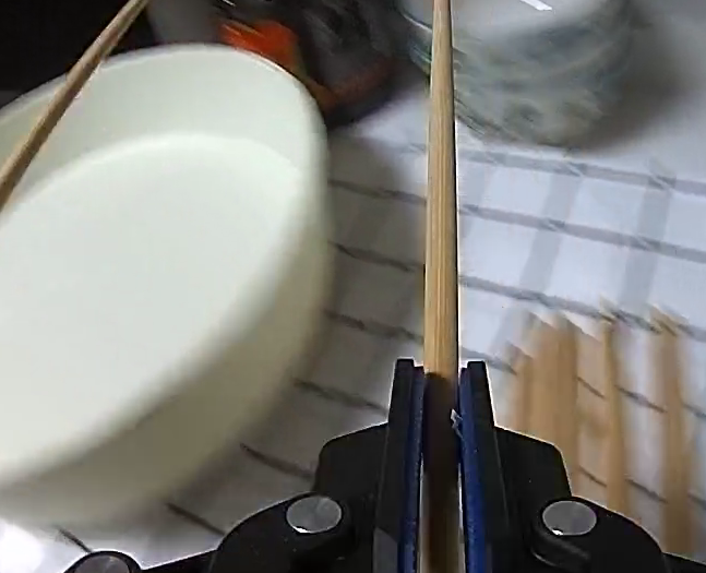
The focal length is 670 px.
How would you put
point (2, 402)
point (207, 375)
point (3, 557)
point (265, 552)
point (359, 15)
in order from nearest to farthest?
1. point (265, 552)
2. point (207, 375)
3. point (3, 557)
4. point (2, 402)
5. point (359, 15)

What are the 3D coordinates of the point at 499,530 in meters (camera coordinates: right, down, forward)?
(0.018, 0.031, 0.079)

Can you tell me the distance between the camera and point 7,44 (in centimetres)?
54.6

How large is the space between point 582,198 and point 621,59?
0.283ft

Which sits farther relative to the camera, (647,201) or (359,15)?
(359,15)

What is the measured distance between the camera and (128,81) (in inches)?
15.74

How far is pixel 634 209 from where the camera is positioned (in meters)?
0.303

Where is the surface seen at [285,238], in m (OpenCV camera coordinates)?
(-0.025, -0.017, 0.246)

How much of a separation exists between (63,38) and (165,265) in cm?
29.0

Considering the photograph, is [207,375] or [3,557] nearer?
[207,375]

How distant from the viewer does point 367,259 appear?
0.341 meters

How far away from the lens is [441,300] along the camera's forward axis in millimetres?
138

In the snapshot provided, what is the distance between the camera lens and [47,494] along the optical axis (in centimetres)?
22.3

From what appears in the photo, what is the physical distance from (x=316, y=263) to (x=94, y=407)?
12.3 centimetres

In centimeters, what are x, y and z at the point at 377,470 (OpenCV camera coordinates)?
(0.3, 2.6, 9.3)

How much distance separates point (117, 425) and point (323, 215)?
0.430ft

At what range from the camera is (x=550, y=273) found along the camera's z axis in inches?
11.99

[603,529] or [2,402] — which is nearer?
[603,529]

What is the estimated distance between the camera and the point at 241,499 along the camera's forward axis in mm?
270

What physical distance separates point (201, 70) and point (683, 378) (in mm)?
310

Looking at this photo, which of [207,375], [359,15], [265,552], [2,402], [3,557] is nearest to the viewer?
[265,552]

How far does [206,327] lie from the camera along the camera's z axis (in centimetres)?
30.8

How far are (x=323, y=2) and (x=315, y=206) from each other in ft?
0.512
